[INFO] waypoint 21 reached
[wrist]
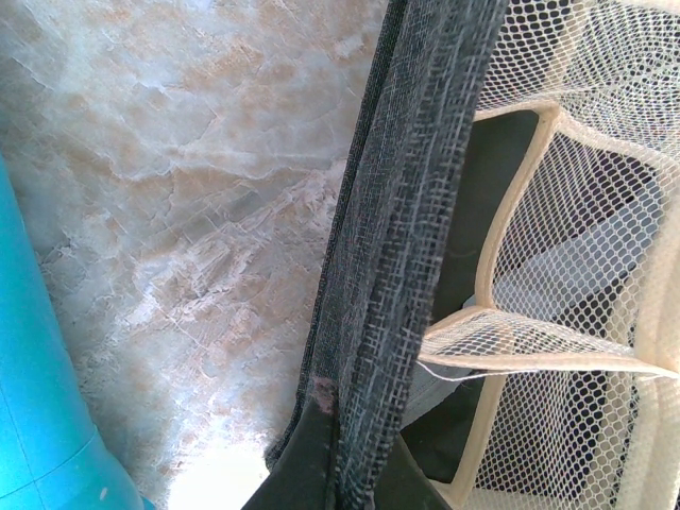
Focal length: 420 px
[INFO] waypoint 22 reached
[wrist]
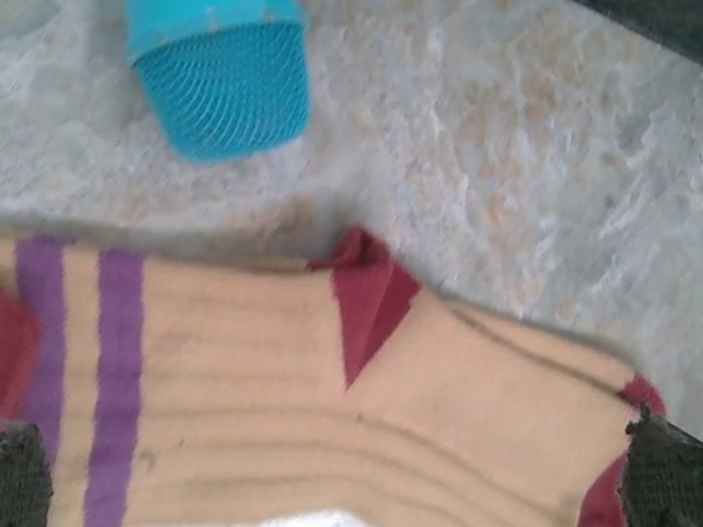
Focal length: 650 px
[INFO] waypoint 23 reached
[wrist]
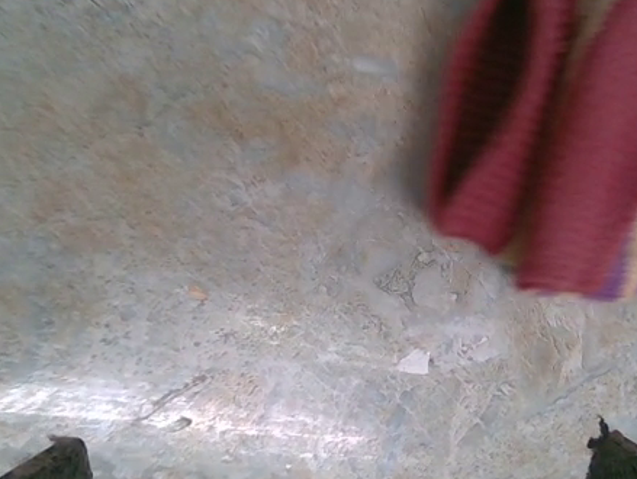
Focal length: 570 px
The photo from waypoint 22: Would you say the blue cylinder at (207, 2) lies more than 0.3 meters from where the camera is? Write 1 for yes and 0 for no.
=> 0
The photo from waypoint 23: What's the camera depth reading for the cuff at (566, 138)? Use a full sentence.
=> Measured from the camera, the cuff at (566, 138) is 0.145 meters away.
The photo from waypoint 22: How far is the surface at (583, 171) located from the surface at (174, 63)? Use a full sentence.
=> The distance of the surface at (583, 171) from the surface at (174, 63) is about 0.171 meters.
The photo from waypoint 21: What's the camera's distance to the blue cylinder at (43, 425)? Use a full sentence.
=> Along the camera's viewing axis, the blue cylinder at (43, 425) is 0.095 meters out.
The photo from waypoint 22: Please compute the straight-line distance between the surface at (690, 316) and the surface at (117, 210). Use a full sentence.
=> The direct distance between the surface at (690, 316) and the surface at (117, 210) works out to 0.245 meters.
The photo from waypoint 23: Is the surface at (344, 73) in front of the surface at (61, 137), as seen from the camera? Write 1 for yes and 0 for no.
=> 0
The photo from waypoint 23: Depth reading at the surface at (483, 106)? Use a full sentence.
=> The camera depth at the surface at (483, 106) is 0.149 meters.
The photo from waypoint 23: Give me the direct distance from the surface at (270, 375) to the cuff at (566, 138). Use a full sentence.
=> Going straight from the surface at (270, 375) to the cuff at (566, 138) covers 0.100 meters.
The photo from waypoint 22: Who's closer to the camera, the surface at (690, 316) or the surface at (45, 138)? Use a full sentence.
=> The surface at (690, 316) and the surface at (45, 138) differ in depth, and the closer of them is the surface at (45, 138).
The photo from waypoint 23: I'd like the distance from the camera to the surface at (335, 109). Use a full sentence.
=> The range from the camera to the surface at (335, 109) is 0.147 meters.
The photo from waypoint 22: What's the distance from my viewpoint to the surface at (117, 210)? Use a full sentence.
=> From the lens, the surface at (117, 210) is about 0.191 meters away.
